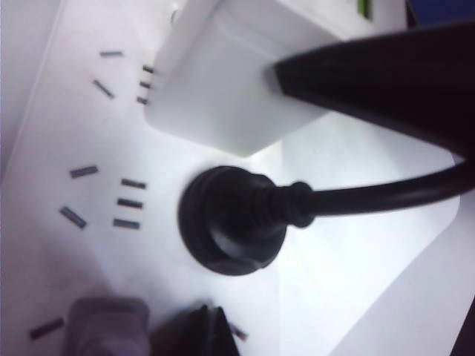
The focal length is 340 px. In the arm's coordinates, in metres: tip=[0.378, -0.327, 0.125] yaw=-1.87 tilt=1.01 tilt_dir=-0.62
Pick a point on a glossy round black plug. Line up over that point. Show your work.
Glossy round black plug: at (226, 220)
Going straight down, the gripper lands at: (200, 314)
Gap right in the image ≈ 0.000 m
Gap up in the image ≈ 0.025 m
Image right, in the arm's axes = (cos(yaw), sin(yaw)) = (cos(-1.87), sin(-1.87)) = (-0.295, -0.956)
Image up, in the arm's axes = (-sin(yaw), cos(yaw)) = (0.956, -0.295)
Move = gap right × image right + gap up × image up = 0.000 × (-0.295, -0.956) + 0.025 × (0.956, -0.295) = (0.024, -0.007) m
Goal = tip + move = (0.378, -0.327) + (0.024, -0.007) = (0.402, -0.334) m
Distance to move = √(0.024² + (-0.007)²) = 0.025 m
Already lined up (within 0.02 m)? 0.025 ≥ 0.02, so no
